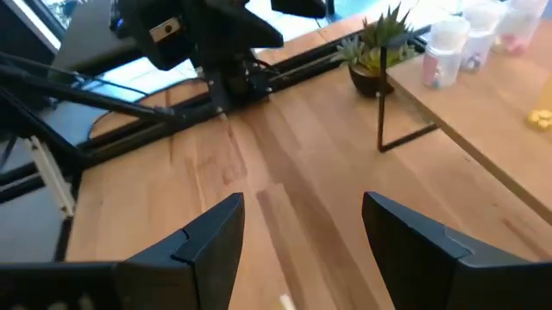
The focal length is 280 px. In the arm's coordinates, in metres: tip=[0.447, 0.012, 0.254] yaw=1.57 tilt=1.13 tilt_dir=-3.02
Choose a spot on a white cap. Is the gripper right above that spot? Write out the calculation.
White cap: at (451, 29)
Spot straight below the gripper: below the picture
Error right in the picture: about 0.136 m
Error up in the picture: about 0.199 m
Picture right, in the arm's axes = (cos(yaw), sin(yaw)) = (cos(1.57), sin(1.57)) = (0.001, 1.000)
Picture up, in the arm's axes = (-sin(yaw), cos(yaw)) = (-1.000, 0.001)
Move = error right * picture right + error up * picture up = 0.136 * (0.001, 1.000) + 0.199 * (-1.000, 0.001) = (-0.199, 0.136) m
Goal = tip + move = (0.447, 0.012) + (-0.199, 0.136) = (0.248, 0.148) m
Length of the move = sqrt((-0.199)^2 + 0.136^2) = 0.241 m
Lined up (within 0.02 m)? 0.241 >= 0.02, so no
